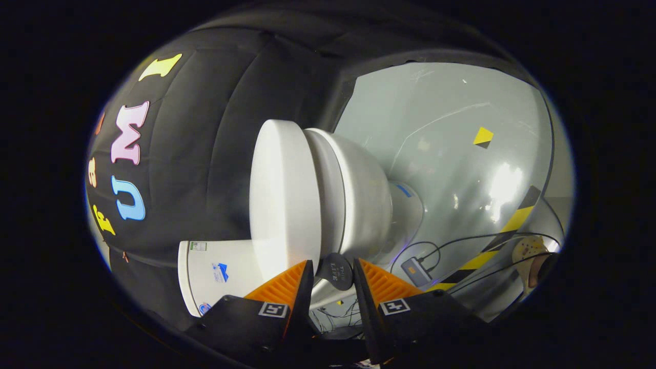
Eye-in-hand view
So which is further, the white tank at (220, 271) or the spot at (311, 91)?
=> spot at (311, 91)
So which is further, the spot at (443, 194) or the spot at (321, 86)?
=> spot at (321, 86)
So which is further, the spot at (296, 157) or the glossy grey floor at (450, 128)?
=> glossy grey floor at (450, 128)
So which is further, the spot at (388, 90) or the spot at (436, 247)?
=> spot at (388, 90)
